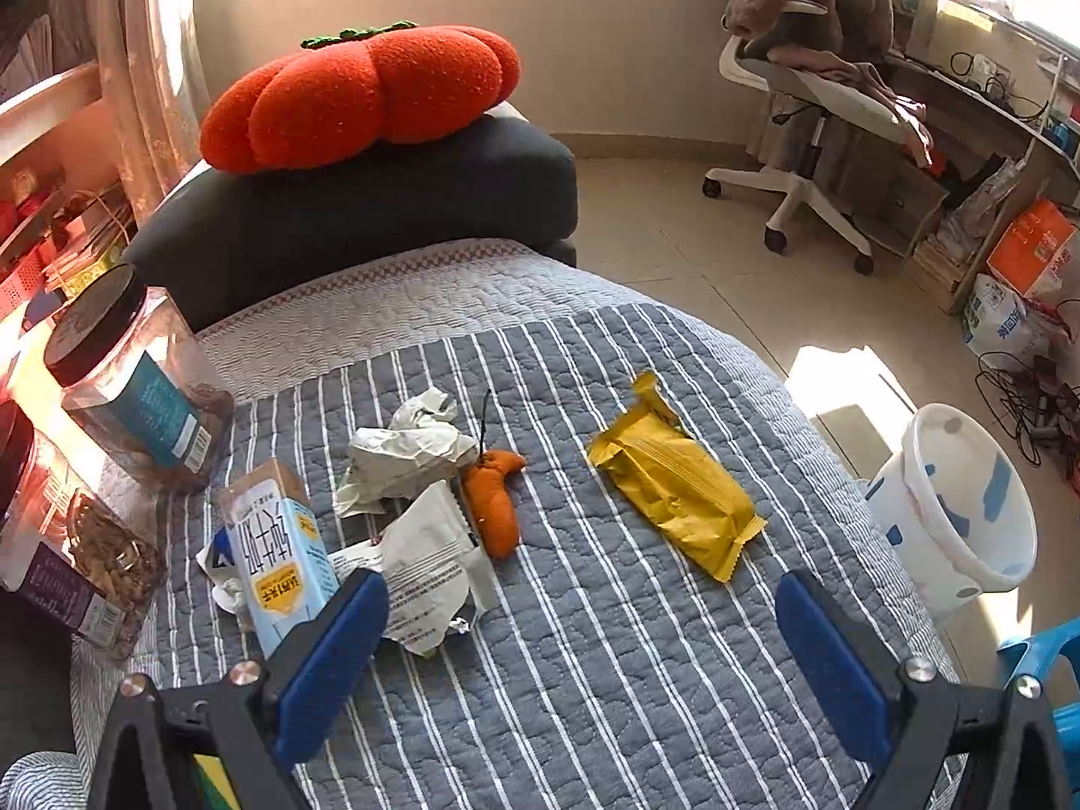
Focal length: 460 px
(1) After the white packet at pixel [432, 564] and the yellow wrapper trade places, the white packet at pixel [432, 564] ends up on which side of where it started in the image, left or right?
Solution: right
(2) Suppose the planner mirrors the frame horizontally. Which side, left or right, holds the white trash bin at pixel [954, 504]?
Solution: left
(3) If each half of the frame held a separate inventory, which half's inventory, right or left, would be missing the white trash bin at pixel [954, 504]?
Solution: left
